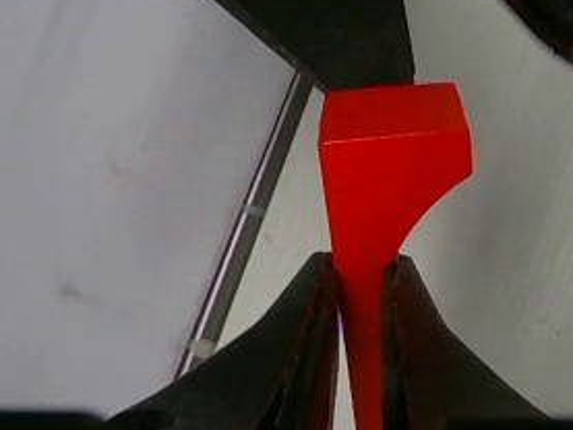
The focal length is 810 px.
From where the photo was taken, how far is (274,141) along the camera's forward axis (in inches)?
14.74

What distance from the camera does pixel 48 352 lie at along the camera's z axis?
1.366ft

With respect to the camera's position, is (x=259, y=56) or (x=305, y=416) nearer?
(x=305, y=416)

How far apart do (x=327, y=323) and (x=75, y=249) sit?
0.325 metres

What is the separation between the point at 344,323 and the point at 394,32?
5.7 centimetres

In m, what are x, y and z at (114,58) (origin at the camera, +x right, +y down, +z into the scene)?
(-0.090, -0.083, 0.442)

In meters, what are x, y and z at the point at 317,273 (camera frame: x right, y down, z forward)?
(0.005, 0.010, 0.134)

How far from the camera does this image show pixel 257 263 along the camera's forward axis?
36.6cm

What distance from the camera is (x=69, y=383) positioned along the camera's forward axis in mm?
405

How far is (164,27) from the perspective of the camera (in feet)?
1.403

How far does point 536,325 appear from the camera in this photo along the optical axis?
29.3 cm

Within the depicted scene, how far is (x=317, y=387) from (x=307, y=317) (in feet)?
0.039

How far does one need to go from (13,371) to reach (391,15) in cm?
33.3

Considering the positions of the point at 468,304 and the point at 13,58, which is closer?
the point at 468,304

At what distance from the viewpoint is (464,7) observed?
339 millimetres

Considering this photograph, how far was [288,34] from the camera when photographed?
0.148 meters

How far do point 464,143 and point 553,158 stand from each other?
19.3 cm

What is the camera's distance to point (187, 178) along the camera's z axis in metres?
0.396

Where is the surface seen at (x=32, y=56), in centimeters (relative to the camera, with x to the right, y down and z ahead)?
(-14.3, -9.0, 47.9)

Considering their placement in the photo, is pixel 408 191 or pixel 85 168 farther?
pixel 85 168

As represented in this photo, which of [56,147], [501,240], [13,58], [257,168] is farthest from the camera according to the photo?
[13,58]

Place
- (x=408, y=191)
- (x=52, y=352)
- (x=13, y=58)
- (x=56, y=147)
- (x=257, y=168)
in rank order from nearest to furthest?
1. (x=408, y=191)
2. (x=257, y=168)
3. (x=52, y=352)
4. (x=56, y=147)
5. (x=13, y=58)
